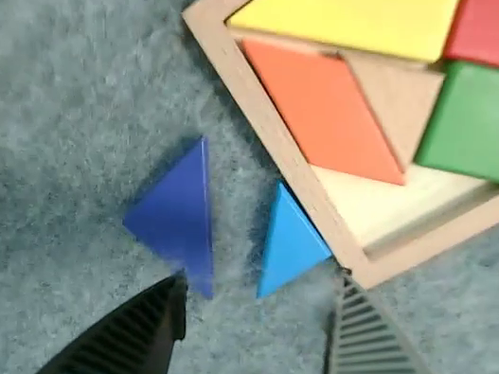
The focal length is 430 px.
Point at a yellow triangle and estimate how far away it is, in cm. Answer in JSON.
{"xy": [405, 23], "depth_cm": 13.2}
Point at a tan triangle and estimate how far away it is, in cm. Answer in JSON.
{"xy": [401, 94], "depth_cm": 14.3}
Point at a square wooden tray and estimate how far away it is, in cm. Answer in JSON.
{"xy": [460, 219], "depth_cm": 15.1}
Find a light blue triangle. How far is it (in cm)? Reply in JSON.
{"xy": [296, 247], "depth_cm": 16.0}
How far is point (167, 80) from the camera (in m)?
0.154
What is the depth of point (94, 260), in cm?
18.1
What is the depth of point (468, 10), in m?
0.129
